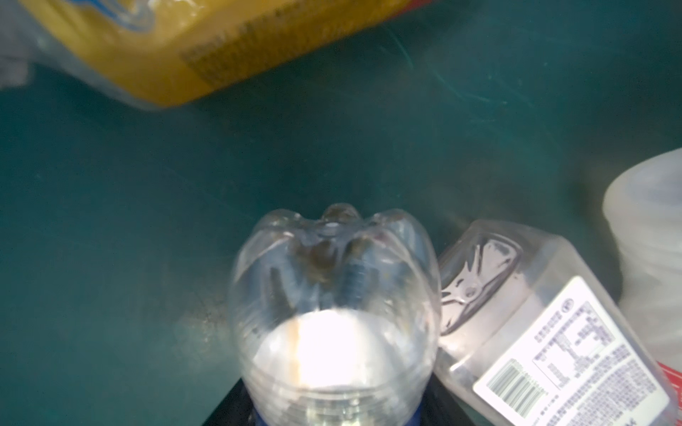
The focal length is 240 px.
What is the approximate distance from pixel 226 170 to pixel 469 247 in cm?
10.9

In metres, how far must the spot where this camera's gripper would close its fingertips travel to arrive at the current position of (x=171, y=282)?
0.075

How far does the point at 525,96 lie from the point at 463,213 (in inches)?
2.13

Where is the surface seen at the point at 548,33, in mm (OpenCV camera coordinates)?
(90, -79, 101)

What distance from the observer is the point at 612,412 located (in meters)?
0.096

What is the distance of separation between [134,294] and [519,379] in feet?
0.491

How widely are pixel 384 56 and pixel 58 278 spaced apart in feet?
0.488

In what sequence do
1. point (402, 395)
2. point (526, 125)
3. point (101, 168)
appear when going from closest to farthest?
1. point (402, 395)
2. point (101, 168)
3. point (526, 125)

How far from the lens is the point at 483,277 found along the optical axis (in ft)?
0.316

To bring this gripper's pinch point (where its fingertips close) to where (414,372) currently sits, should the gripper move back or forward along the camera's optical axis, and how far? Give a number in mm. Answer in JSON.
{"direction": "back", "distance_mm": 28}

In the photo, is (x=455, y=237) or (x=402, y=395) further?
(x=455, y=237)

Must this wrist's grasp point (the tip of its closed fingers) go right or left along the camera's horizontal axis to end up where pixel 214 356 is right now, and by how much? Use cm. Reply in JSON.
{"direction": "left", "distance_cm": 5.5}

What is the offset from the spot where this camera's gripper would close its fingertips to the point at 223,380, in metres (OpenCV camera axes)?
(-0.052, 0.014, 0.019)

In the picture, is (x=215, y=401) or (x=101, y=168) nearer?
(x=101, y=168)

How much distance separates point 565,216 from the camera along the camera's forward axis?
0.124 metres

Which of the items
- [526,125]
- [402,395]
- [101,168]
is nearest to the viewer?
[402,395]

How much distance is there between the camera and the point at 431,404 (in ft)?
0.233

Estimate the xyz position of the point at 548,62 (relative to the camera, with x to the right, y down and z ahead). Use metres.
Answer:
(0.093, -0.069, 0.104)

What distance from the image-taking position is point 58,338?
0.096m

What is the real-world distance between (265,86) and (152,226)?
66mm

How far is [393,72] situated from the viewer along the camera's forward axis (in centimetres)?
9.5

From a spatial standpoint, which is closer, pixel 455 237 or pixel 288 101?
pixel 288 101

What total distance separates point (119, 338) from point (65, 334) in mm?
19

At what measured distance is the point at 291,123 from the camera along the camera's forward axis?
0.093 meters

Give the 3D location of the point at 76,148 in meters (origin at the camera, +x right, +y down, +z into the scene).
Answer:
(-0.091, -0.028, 0.083)

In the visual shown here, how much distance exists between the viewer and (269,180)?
96 millimetres

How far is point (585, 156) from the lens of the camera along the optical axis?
0.118 meters
